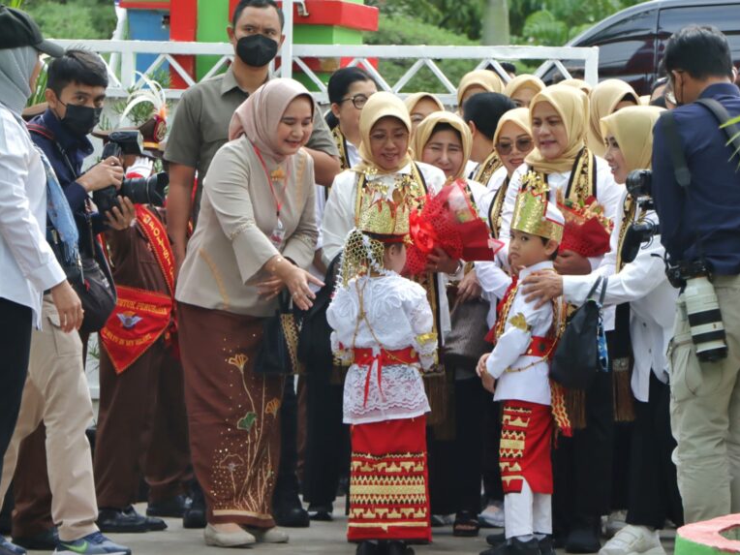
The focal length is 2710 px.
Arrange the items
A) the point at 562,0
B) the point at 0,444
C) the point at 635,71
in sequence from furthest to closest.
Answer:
the point at 562,0 → the point at 635,71 → the point at 0,444

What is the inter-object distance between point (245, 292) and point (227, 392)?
44cm

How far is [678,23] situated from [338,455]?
1038 cm

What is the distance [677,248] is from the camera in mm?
9964

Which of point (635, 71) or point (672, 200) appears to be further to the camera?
point (635, 71)

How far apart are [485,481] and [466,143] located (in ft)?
5.35

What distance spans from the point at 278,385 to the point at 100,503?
0.98 meters

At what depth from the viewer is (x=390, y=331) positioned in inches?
434

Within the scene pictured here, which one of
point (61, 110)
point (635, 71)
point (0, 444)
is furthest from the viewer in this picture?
point (635, 71)

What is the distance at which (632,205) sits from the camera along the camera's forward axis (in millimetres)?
11534

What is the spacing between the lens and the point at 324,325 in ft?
38.6

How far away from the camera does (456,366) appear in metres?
12.1

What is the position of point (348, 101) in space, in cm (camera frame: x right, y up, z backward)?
(-11, 89, -1374)

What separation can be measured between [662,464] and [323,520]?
6.73 feet

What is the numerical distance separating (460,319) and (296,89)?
1.42 m

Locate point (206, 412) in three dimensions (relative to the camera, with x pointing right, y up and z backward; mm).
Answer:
(-702, -579, -11632)

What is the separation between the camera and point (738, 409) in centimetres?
999

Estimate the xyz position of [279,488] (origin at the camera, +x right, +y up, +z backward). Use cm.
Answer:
(-43, -99, -1272)

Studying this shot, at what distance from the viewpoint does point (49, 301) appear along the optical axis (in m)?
10.4

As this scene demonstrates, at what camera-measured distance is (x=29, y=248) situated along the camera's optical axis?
907cm

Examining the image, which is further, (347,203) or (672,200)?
(347,203)

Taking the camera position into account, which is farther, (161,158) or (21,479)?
(161,158)

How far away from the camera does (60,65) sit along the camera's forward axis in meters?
11.0
